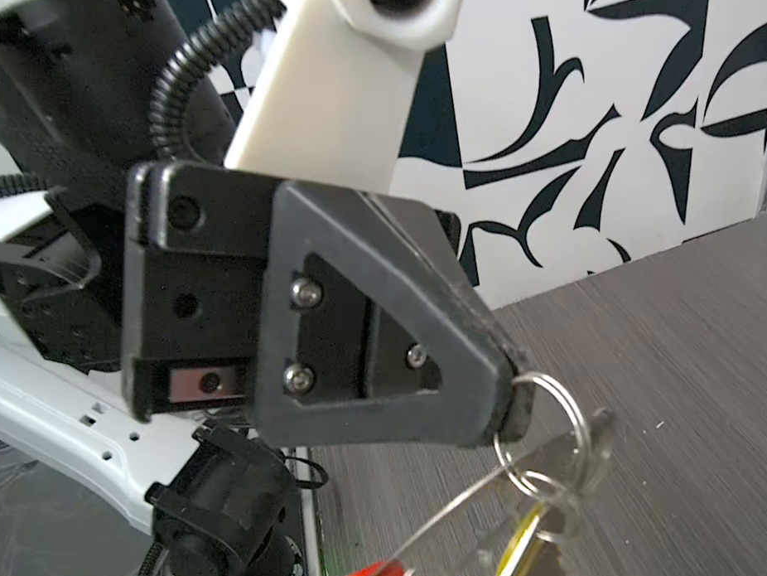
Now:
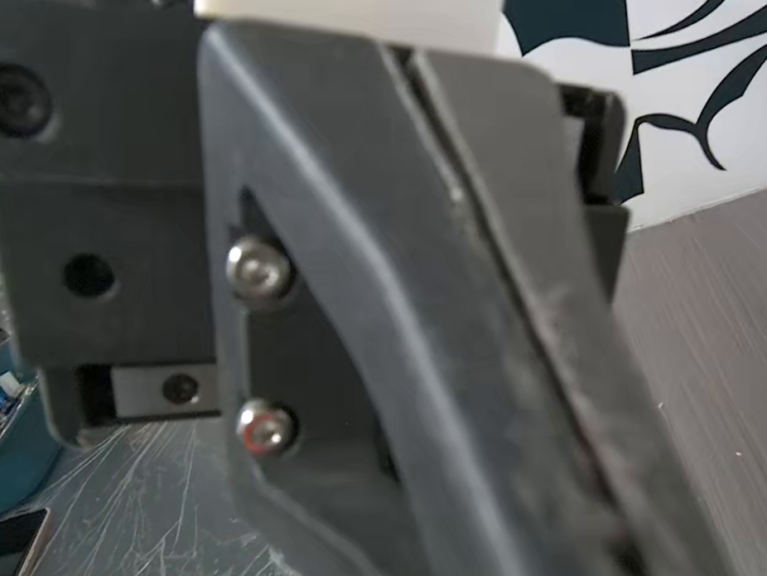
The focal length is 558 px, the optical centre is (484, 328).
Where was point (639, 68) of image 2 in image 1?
[469, 184]
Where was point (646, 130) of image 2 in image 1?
[478, 233]
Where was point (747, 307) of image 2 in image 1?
[564, 375]
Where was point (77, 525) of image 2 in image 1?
out of view
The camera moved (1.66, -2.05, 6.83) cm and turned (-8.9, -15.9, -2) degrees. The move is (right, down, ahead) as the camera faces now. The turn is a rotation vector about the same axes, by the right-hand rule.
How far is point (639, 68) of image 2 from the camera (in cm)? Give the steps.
In image 1: (469, 184)
Lens distortion: small, but non-square pixels can throw off triangulation
Depth ≈ 56.3 cm
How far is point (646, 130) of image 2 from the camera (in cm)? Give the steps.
In image 1: (478, 233)
Lens distortion: small, but non-square pixels can throw off triangulation
Depth ≈ 60.7 cm
